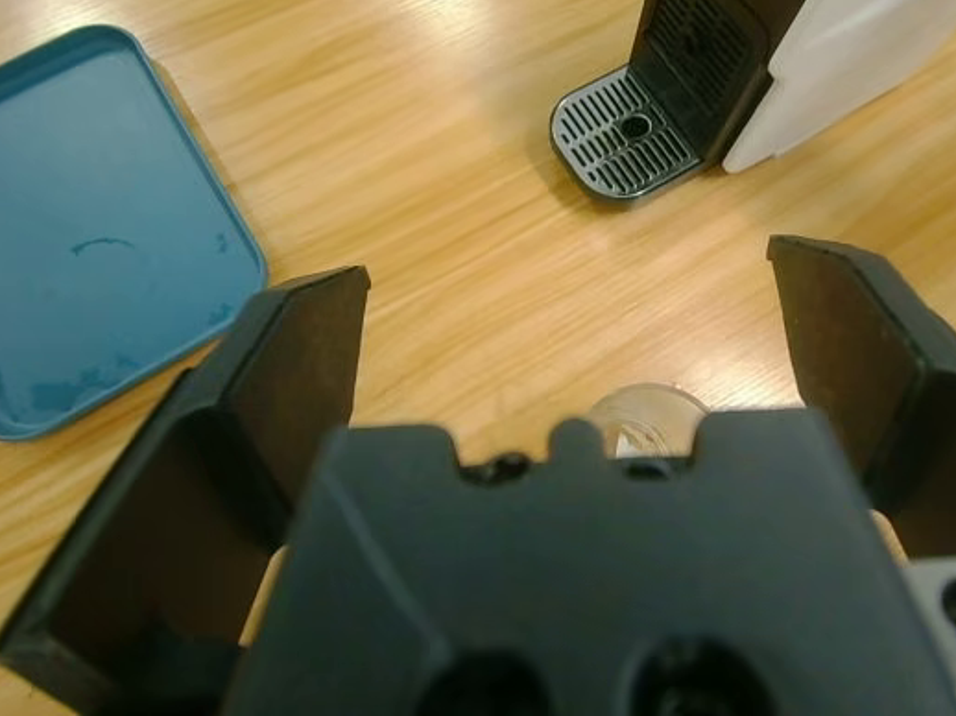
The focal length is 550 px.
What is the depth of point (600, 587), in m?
0.04
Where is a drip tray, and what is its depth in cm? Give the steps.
Location: (624, 148)
Opposite edges: (583, 87), (653, 191)
Span in pixels = √((653 - 583)² + (191 - 87)²) = 125 px
Physical span ≈ 8.2 cm
Distance from the camera = focal length · physical span / span in pixels = 550 · 8.2 / 125 = 36.1 cm
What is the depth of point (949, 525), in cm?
7.6
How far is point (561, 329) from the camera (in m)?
0.33
